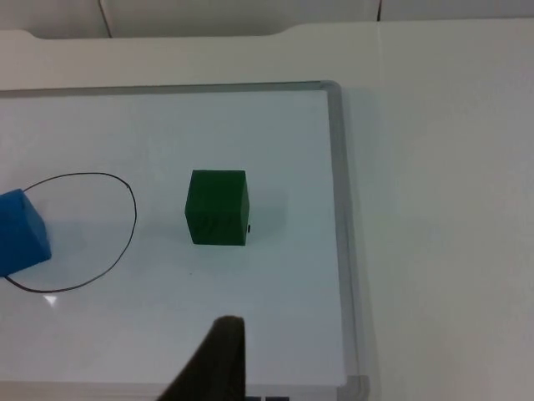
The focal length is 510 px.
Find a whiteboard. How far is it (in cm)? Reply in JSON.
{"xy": [130, 327], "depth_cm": 42.1}
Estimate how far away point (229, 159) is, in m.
0.54
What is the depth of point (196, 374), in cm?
9.0
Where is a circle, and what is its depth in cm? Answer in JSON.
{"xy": [78, 225], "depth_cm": 49.6}
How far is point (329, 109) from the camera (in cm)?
58.0
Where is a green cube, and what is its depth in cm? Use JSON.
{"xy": [218, 196], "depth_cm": 43.9}
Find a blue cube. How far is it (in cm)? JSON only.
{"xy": [25, 246], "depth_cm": 44.5}
